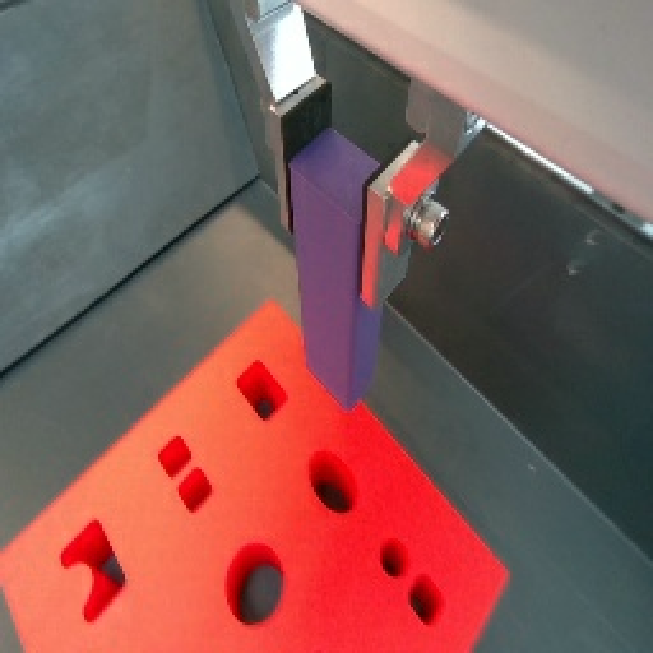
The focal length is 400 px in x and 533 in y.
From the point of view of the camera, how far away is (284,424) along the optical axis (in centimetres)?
28.7

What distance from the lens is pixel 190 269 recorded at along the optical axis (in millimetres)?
413

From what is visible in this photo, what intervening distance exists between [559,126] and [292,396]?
250 millimetres

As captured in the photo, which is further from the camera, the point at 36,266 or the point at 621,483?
the point at 36,266

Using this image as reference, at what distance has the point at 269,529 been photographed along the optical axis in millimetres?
255

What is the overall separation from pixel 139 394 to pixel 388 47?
33.3cm

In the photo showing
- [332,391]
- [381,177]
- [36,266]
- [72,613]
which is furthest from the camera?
[36,266]

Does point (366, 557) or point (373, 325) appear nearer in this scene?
point (373, 325)

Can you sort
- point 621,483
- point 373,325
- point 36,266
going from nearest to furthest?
point 373,325
point 621,483
point 36,266

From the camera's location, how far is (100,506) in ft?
0.853

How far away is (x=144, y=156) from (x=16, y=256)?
13.7 cm

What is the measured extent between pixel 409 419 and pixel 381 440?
7.0 cm

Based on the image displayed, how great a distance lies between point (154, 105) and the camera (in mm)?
419

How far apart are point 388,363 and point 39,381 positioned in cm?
31.6

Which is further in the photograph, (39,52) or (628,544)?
(39,52)

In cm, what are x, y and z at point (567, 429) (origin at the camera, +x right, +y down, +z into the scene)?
(19.6, 6.1, 31.1)

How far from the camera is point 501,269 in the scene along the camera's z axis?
309mm

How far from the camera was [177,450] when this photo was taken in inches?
11.32

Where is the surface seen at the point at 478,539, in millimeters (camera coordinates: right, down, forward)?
(102, 103, 254)

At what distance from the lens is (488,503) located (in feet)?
1.029

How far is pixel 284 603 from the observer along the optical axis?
23.7 cm

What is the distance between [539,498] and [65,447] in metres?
0.389

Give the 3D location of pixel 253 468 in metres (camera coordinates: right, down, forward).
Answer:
(-0.045, 0.073, 0.273)
